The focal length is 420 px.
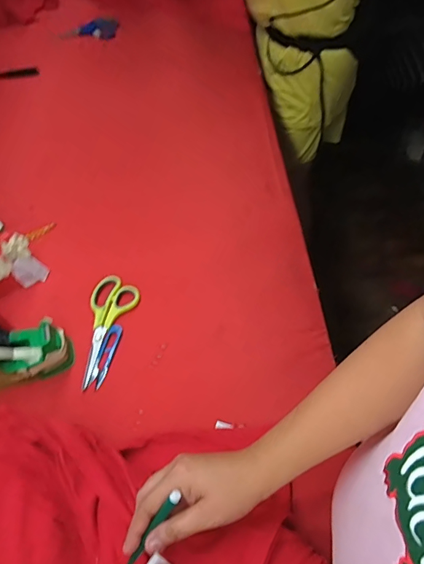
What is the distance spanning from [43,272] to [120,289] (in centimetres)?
13.3

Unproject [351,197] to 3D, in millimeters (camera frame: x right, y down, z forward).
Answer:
(600, -348, 1854)

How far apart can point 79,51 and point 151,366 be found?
2.812ft

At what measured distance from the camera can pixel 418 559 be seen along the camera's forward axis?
0.723 ft

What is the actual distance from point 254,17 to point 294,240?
2.123 ft

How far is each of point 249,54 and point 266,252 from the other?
588 mm

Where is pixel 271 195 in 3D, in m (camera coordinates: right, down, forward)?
(0.113, -0.157, 0.818)

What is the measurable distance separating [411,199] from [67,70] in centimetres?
137.0

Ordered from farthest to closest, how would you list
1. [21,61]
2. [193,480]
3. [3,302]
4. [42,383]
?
[21,61]
[3,302]
[42,383]
[193,480]

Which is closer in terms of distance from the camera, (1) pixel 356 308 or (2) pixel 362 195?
(1) pixel 356 308

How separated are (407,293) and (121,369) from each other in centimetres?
136.6

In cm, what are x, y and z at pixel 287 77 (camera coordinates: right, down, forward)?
(18.5, -49.0, 109.9)

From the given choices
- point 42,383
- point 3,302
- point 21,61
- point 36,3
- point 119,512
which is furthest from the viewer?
point 36,3

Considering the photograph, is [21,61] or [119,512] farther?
[21,61]

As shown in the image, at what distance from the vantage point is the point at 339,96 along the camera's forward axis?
1155 millimetres

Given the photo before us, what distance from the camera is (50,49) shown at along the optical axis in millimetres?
1104

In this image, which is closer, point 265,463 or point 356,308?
point 265,463

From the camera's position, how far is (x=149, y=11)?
1130 millimetres

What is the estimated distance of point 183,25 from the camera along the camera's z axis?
1.124 meters

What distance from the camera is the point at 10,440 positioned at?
1.509 feet

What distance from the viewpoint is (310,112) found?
1.128m

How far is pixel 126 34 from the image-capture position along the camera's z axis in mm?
1116

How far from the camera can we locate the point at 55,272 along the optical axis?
71.6 centimetres
